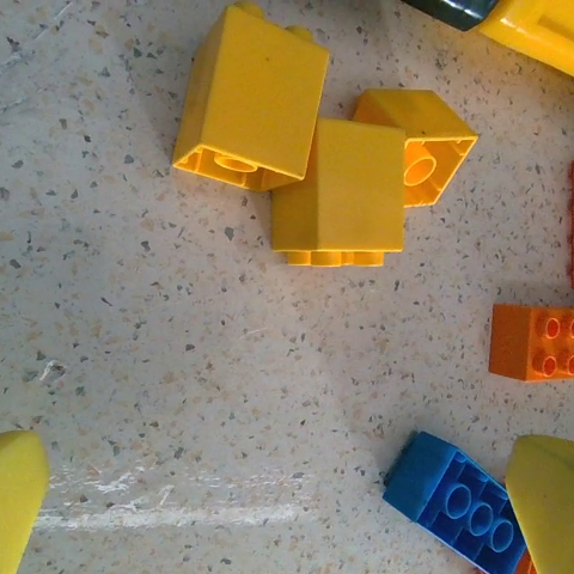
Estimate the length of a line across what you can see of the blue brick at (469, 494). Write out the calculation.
True span: about 3.0 cm
Edge pixels: (440, 537), (485, 472)
Span in the image = sqrt((485 - 440)^2 + (537 - 472)^2) = 79 px
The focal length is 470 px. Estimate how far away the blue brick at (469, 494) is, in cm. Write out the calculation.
Distance = focal length * true span / span in the image = 470 * 3.0 / 79 = 17.8 cm
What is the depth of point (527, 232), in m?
0.216
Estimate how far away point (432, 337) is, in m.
0.195
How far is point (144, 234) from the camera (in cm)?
14.4
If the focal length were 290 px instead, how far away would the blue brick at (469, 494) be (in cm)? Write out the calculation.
Distance = focal length * true span / span in the image = 290 * 3.0 / 79 = 11.0 cm
